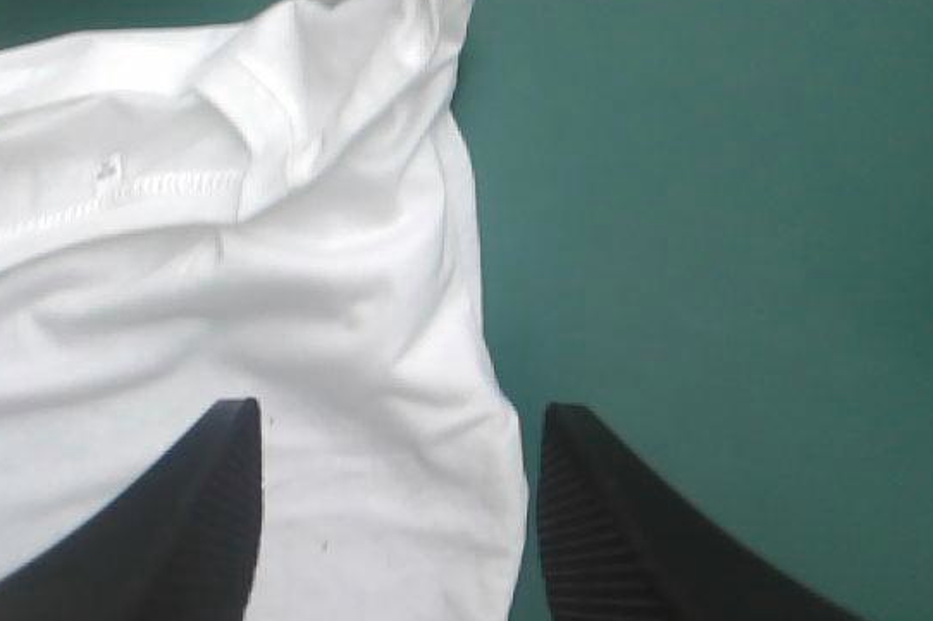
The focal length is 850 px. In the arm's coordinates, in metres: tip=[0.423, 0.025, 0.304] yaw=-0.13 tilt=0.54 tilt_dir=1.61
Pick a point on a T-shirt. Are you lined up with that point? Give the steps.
T-shirt: pixel (186, 281)
Where the gripper would land: (445, 412)
Offset right in the image: about -0.099 m
Offset up in the image: about 0.049 m
Image right, in the arm's axes = (cos(yaw), sin(yaw)) = (cos(-0.13), sin(-0.13)) = (0.992, -0.130)
Image up, in the arm's axes = (-sin(yaw), cos(yaw)) = (0.130, 0.992)
Move = offset right * image right + offset up * image up = -0.099 * (0.992, -0.130) + 0.049 * (0.130, 0.992) = (-0.092, 0.061) m
New position = tip + move = (0.423, 0.025) + (-0.092, 0.061) = (0.331, 0.086) m
Distance to move = sqrt((-0.092)^2 + 0.061^2) = 0.110 m
Lined up (within 0.02 m)? 0.110 >= 0.02, so no
